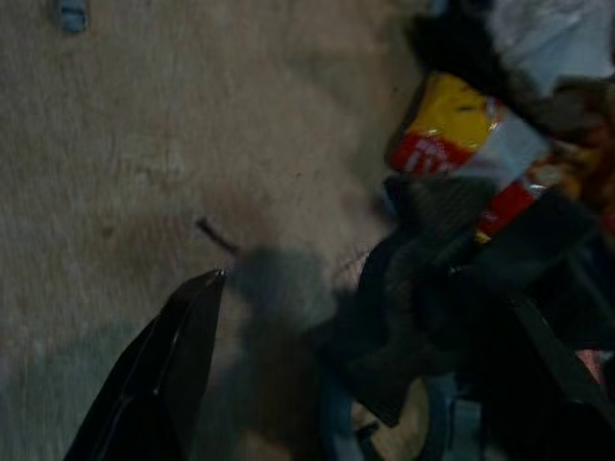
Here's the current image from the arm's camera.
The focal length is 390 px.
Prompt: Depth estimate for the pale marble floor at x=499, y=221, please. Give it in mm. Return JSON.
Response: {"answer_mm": null}

Prompt: Check whether the camera can see a wrapper. Return JSON.
Response: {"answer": true}

